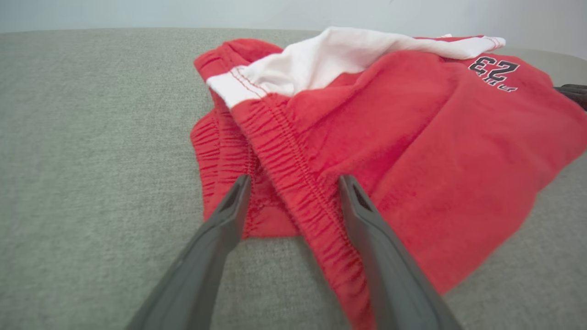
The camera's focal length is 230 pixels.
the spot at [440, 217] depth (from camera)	0.09 m
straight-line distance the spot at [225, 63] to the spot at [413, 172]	0.10 m
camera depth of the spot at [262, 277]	0.08 m
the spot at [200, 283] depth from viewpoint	0.06 m
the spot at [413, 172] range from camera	0.10 m
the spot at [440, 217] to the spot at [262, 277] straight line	0.08 m
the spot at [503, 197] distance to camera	0.10 m
